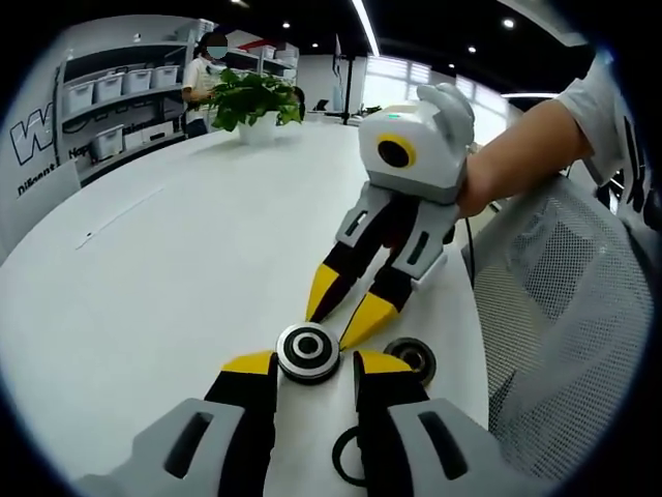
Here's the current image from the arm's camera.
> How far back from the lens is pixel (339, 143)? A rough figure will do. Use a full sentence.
Along the camera's viewing axis, pixel (339, 143) is 30 inches out.
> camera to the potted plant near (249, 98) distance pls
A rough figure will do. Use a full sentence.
The camera's distance to the potted plant near (249, 98) comes out to 22 inches.
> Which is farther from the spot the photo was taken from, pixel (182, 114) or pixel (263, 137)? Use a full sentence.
Out of pixel (182, 114) and pixel (263, 137), the one further from the camera is pixel (182, 114).
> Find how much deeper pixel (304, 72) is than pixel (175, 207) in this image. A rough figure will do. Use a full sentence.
The depth offset of pixel (304, 72) relative to pixel (175, 207) is 131 inches.
